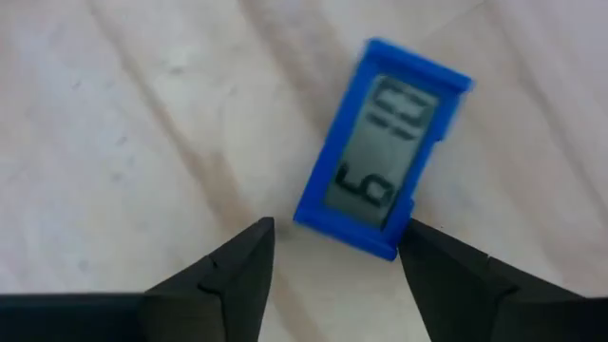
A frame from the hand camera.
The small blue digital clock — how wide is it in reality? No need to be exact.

My estimate is 3 centimetres.

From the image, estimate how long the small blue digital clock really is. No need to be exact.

Somewhere around 6 centimetres.

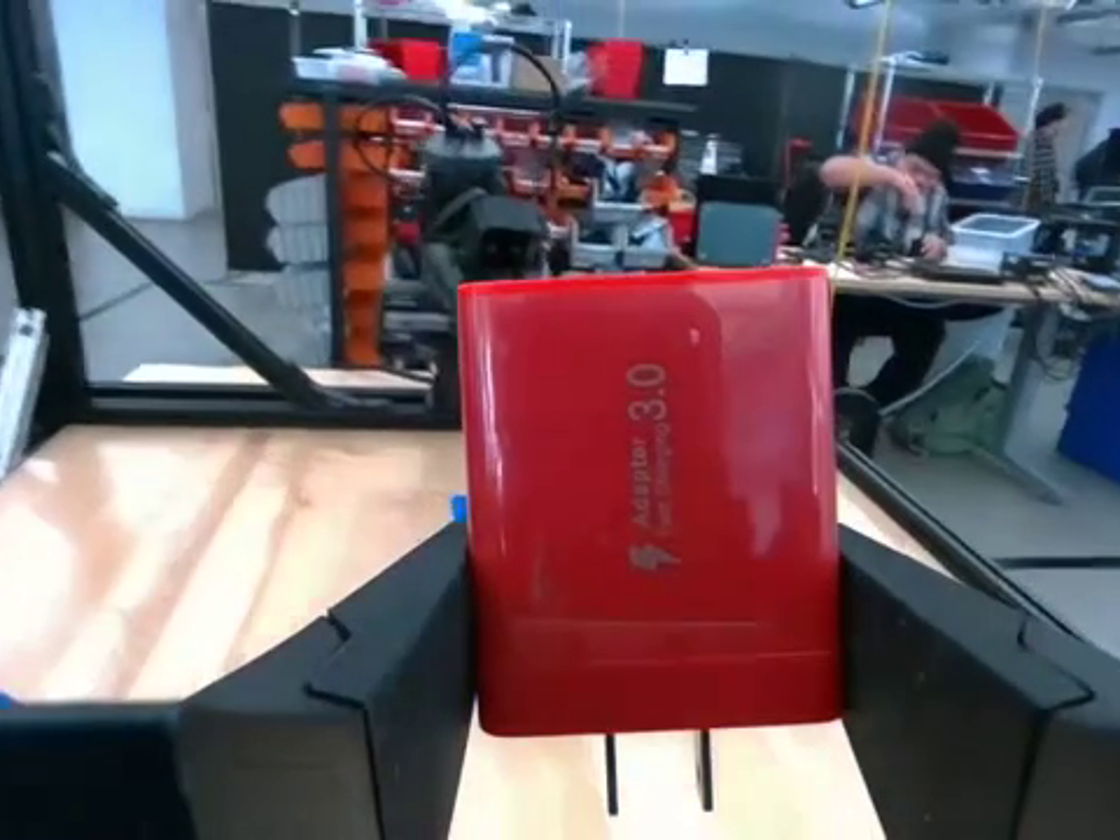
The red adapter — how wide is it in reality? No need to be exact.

My estimate is 4 centimetres.

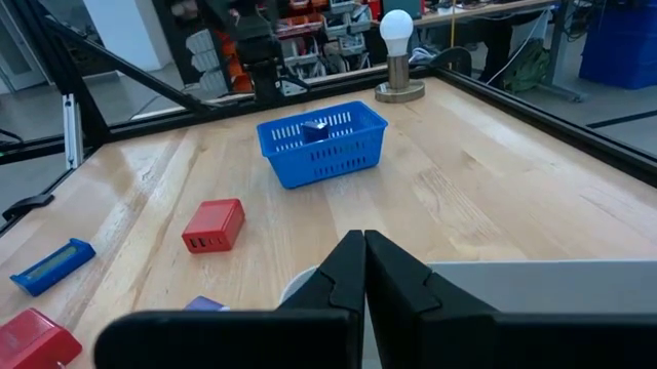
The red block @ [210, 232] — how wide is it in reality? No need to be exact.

My estimate is 6 centimetres.

